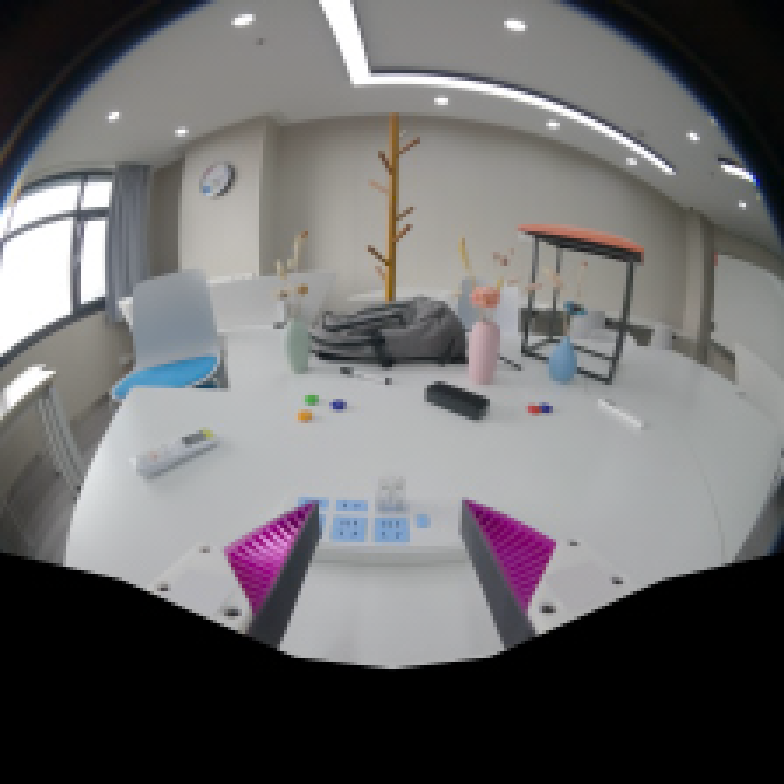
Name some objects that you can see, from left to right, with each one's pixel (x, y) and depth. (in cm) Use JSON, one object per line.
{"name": "white remote control", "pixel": [159, 460], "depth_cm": 37.0}
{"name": "blue white chair", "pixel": [173, 320], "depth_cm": 103.5}
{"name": "green vase", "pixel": [295, 344], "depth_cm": 76.7}
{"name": "white power strip", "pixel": [351, 526], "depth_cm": 30.4}
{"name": "gray backpack", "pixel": [418, 327], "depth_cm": 85.1}
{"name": "blue white chair", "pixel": [463, 306], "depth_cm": 177.0}
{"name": "pink vase", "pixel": [484, 341], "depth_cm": 72.0}
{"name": "blue vase", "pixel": [565, 358], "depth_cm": 76.0}

